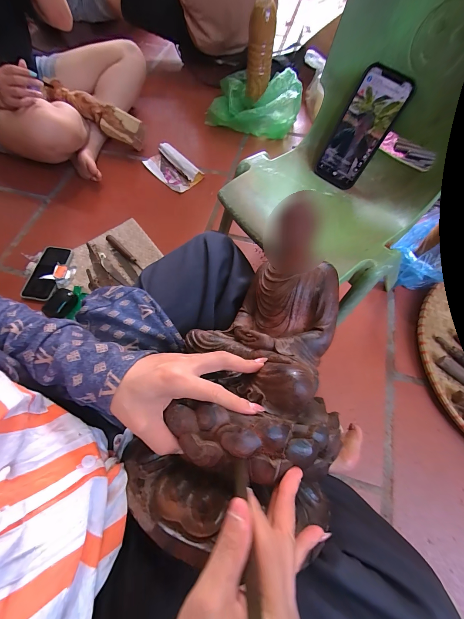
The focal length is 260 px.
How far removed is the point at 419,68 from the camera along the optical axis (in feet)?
1.184

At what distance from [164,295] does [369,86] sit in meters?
0.438

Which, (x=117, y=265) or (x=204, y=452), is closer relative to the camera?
(x=204, y=452)

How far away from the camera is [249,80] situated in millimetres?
857

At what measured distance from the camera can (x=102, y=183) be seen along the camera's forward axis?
2.653 feet

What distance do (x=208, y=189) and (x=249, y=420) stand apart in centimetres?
74.5

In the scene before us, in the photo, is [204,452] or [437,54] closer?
[204,452]

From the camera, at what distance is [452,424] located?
1.702ft

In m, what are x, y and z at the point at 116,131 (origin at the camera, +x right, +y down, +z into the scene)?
(-0.357, -0.548, 0.802)

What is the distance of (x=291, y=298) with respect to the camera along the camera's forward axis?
32.0 cm

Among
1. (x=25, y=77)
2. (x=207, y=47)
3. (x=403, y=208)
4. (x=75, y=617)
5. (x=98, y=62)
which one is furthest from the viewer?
(x=207, y=47)

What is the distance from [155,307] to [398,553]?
40.1 cm

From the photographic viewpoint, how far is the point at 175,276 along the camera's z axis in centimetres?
40.0

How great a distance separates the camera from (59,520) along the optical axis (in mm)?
207

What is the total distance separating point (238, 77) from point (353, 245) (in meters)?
0.926

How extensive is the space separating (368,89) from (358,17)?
9.6 cm

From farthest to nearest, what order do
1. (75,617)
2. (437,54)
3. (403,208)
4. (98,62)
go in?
(98,62) → (403,208) → (437,54) → (75,617)

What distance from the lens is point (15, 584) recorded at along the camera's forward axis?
6.63 inches

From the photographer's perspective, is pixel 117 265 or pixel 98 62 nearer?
pixel 117 265

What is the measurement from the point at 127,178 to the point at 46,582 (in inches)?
35.01

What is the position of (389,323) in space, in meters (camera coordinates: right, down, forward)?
(0.373, 0.032, 0.616)

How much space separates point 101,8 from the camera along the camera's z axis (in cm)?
101.0

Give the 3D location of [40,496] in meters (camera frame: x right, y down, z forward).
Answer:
(-0.153, 0.149, 0.208)
